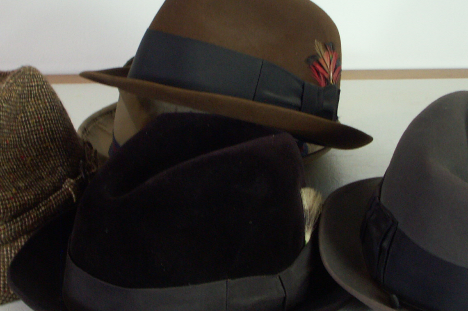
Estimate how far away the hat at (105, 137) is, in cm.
93.6
